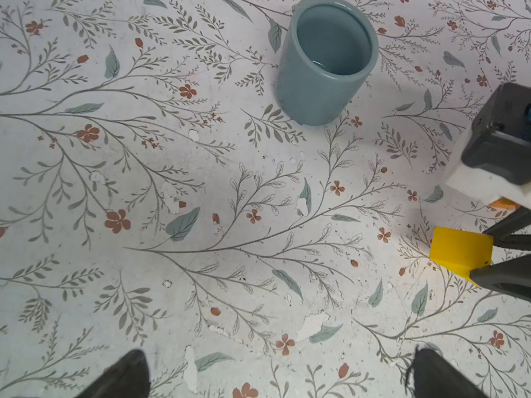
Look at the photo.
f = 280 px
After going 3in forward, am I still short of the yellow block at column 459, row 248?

Yes.

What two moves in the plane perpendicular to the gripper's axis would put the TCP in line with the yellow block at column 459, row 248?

Go 143mm to the right and 43mm down.

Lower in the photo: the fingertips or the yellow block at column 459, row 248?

The fingertips are lower in the photo.

